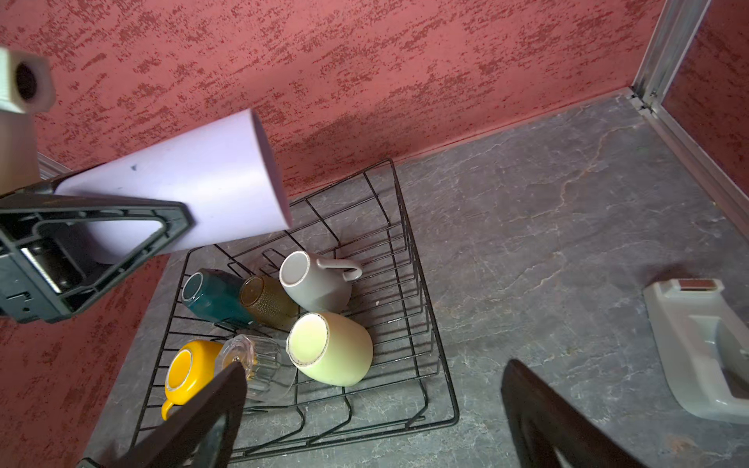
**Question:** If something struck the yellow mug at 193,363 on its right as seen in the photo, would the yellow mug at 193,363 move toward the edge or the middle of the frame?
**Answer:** the edge

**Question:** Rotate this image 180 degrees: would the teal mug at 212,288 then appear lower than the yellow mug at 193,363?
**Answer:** yes

